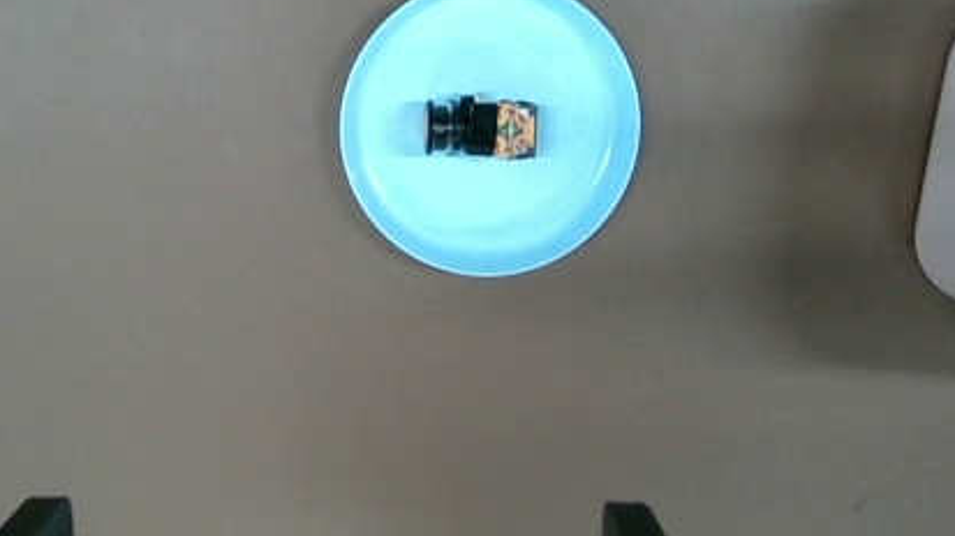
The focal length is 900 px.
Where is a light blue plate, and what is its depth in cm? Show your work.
Position in the image: (482, 35)
Opposite edges: (341, 127), (639, 127)
Apparent size = 639 − 341 = 298 px
Real size ≈ 18.5 cm
Distance = focal length × real size / apparent size = 900 × 18.5 / 298 = 55.9 cm
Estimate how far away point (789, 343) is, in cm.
60.0
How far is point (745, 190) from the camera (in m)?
0.582
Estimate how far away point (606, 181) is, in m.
0.567
